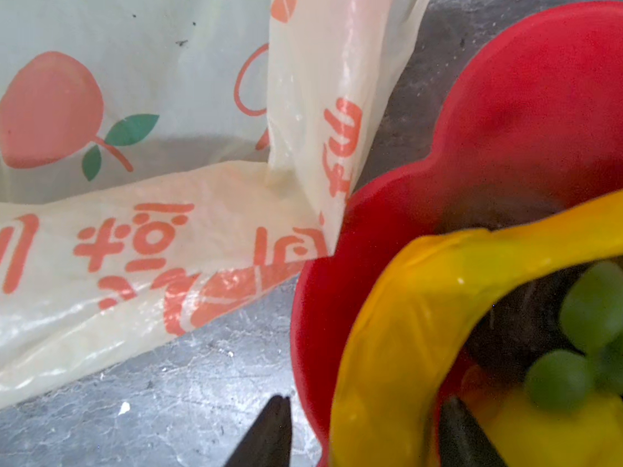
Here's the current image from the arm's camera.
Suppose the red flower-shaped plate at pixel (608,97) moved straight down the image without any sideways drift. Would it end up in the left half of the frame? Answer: No.
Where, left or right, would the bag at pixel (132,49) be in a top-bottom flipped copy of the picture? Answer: Left.
